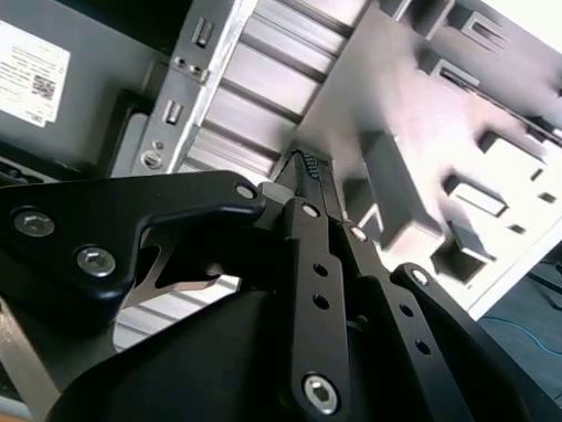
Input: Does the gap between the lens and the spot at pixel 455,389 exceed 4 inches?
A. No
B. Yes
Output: A. No
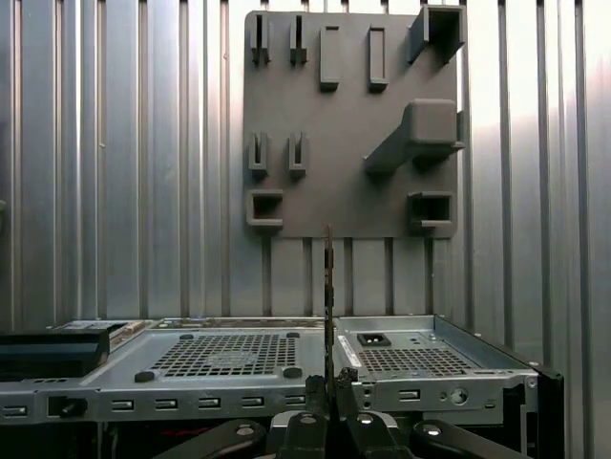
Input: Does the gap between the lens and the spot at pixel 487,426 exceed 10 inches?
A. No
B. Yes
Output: A. No
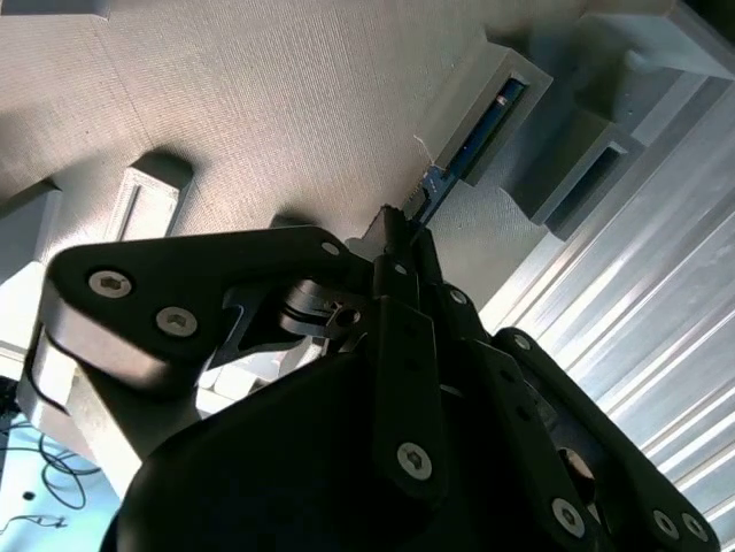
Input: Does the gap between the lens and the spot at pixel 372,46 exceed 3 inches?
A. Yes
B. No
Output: A. Yes
